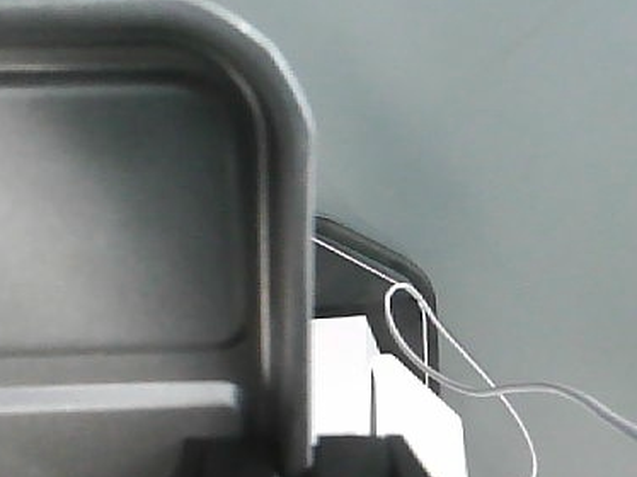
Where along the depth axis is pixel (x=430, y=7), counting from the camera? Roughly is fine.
0.94 m

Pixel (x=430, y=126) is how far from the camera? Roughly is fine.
0.96 m

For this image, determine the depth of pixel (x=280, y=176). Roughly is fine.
0.11 m

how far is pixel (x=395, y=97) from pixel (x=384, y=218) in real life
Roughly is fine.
0.15 m

